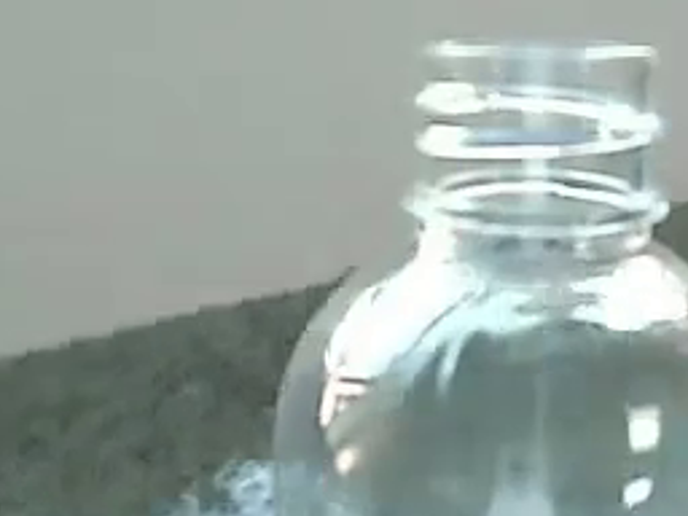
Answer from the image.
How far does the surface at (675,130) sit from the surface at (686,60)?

The distance is about 39 millimeters.

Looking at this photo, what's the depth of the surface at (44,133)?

Approximately 466 millimeters.

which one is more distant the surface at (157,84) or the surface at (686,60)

That would be the surface at (686,60).

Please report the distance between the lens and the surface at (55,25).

It's about 440 millimeters away.

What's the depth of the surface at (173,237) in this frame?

It's about 517 millimeters away.

